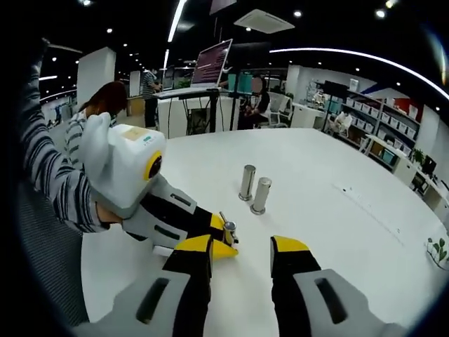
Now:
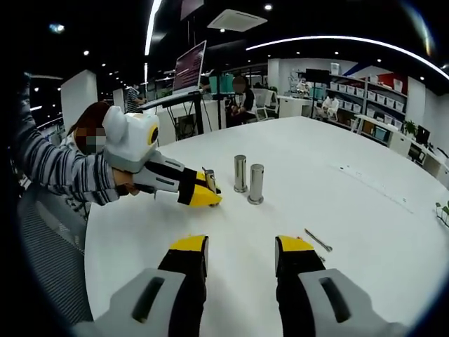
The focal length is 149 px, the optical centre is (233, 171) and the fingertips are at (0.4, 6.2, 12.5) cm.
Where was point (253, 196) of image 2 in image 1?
[256, 206]
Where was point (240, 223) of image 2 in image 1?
[240, 231]
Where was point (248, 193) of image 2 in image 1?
[251, 202]
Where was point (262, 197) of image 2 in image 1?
[264, 209]
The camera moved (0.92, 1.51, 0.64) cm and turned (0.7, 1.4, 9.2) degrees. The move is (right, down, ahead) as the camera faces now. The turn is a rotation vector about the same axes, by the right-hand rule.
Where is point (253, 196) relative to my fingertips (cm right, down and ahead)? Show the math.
Match in image 1: (256, 206)
Lens distortion: small
Without the rotation = (256, 206) rotated by (-0.7, -1.4, -9.2) degrees = (258, 204)
Parallax in y = 204 - 196 = 8 px, too small to triangulate
Depth by eye ≈ 23.2 cm
Right of the camera = (x - centre x) × depth / focal length = (253 - 233) × 23.2 / 149 = 3.1 cm
Down from the camera = (y - centre y) × depth / focal length = (196 - 171) × 23.2 / 149 = 3.9 cm
Offset = (right, down, depth) - fingertips = (3.1, 3.9, 23.2) - (0.4, 6.2, 12.5) = (2.7, -2.3, 10.7) cm
If I closed now, would that point be between the fingertips? no
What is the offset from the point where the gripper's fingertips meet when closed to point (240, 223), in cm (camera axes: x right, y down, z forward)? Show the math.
Match in image 1: (240, 231)
Lens distortion: small
Without the rotation = (240, 231) rotated by (-0.7, -1.4, -9.2) degrees = (246, 231)
Parallax in y = 231 - 223 = 8 px, too small to triangulate
Depth by eye ≈ 20.2 cm
Right of the camera ≈ 0.9 cm
Down from the camera ≈ 7.3 cm
Offset = (right, down, depth) - fingertips = (0.9, 7.3, 20.2) - (0.4, 6.2, 12.5) = (0.5, 1.1, 7.7) cm
If I closed now, would that point be between the fingertips? no
